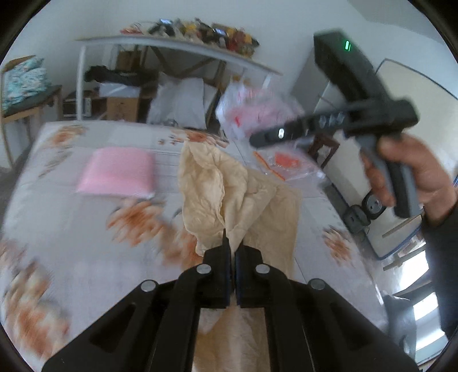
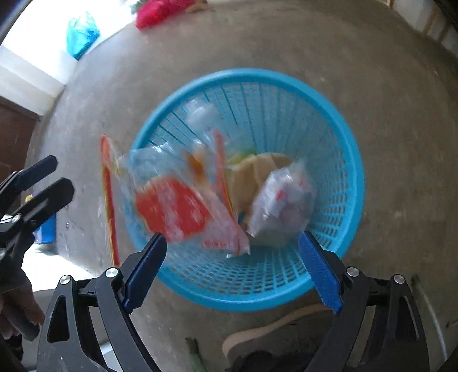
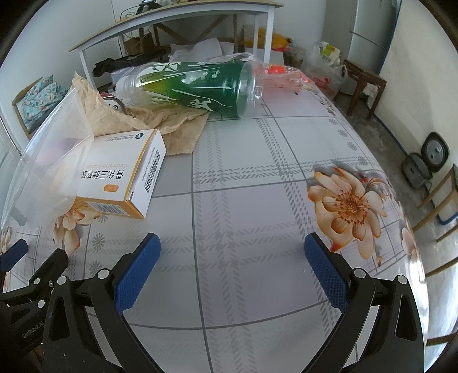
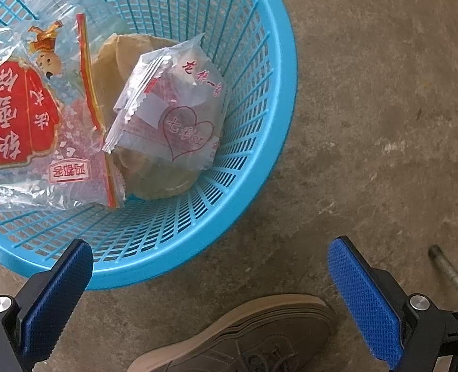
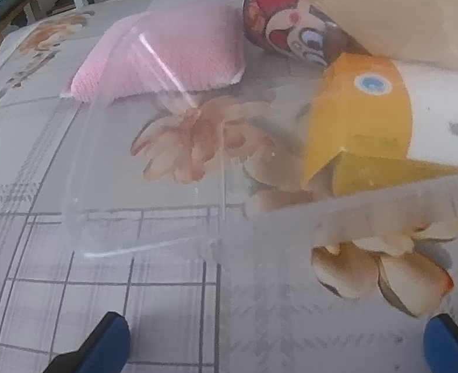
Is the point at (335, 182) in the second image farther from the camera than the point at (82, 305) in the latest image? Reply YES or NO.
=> YES
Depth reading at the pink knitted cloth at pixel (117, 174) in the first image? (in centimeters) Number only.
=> 20.5
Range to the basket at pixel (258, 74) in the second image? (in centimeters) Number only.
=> 18.8
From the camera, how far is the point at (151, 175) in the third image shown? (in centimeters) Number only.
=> 13.1
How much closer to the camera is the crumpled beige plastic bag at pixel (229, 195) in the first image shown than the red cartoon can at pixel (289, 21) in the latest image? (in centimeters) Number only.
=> 5.4
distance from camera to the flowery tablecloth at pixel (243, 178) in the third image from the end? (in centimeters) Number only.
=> 14.9
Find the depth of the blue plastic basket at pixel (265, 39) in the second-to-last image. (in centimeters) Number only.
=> 15.5
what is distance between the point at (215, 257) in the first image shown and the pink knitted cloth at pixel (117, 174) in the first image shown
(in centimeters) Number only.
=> 19.4
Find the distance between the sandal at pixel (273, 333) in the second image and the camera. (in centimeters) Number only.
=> 26.0
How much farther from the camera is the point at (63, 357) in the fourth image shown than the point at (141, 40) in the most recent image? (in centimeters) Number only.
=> 15.3
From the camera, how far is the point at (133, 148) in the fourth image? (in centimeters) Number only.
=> 16.7
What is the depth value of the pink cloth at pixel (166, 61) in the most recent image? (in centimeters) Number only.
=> 19.4
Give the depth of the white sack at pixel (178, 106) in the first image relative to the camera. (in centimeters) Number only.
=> 121.0
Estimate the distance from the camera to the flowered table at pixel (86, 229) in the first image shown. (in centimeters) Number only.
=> 16.2
